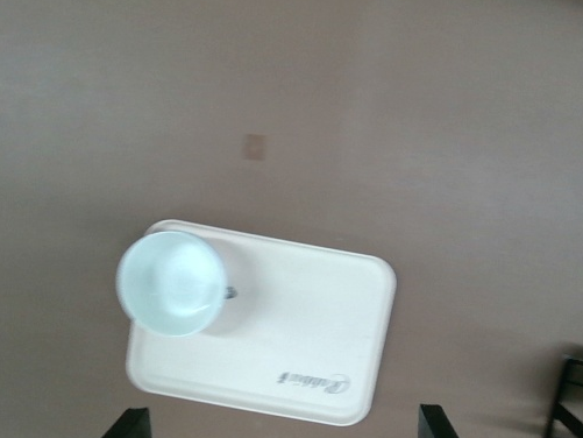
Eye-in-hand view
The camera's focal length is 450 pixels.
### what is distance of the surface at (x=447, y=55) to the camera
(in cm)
Estimated at 52.4 cm.

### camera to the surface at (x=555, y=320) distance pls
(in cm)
Depth: 53.4 cm.

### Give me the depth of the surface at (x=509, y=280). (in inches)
I'd say 21.1 in.

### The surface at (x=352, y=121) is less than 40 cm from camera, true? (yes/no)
no

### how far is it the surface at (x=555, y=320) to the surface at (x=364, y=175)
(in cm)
Roughly 29.9 cm in a straight line.

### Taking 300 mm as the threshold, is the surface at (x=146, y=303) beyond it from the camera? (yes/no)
yes

